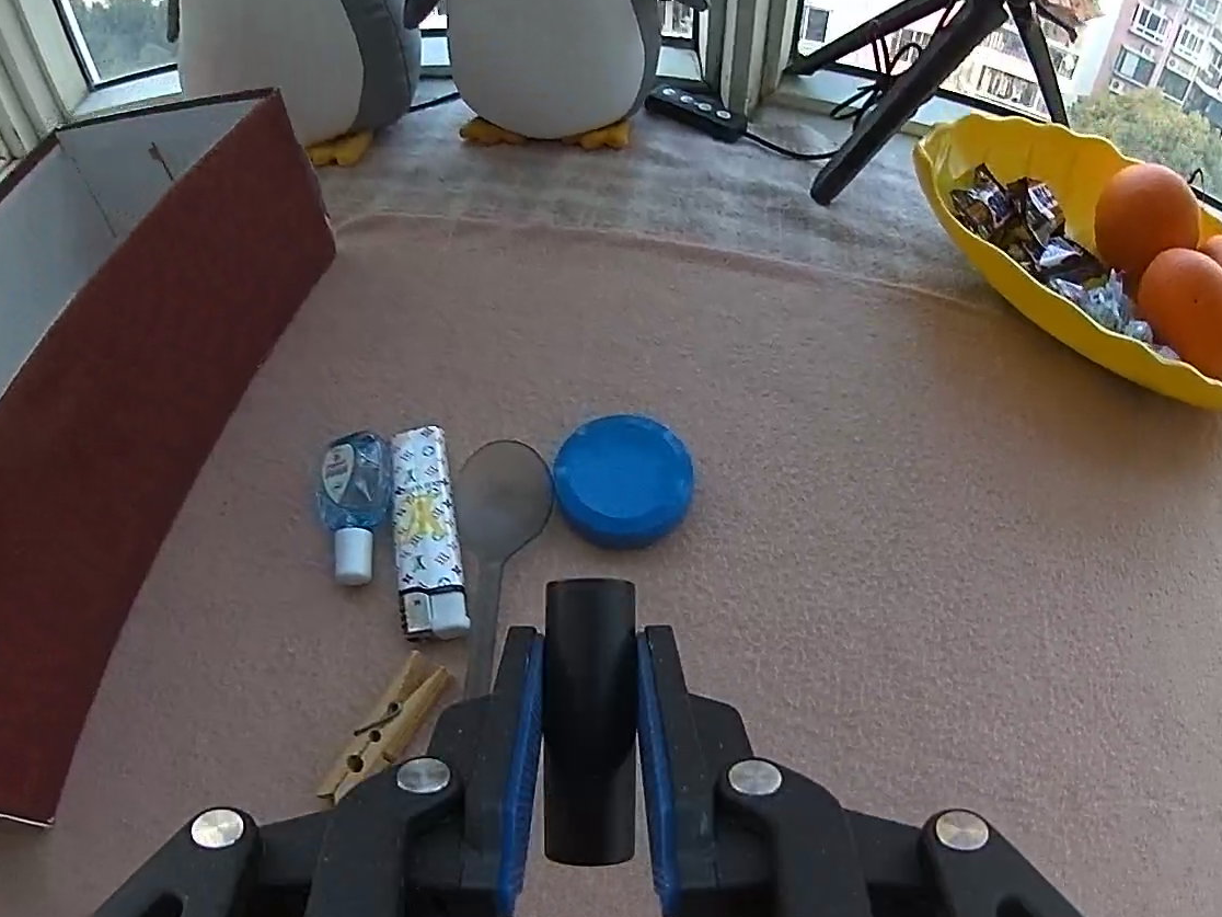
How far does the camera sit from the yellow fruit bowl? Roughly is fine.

around 317 mm

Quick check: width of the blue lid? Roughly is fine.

around 48 mm

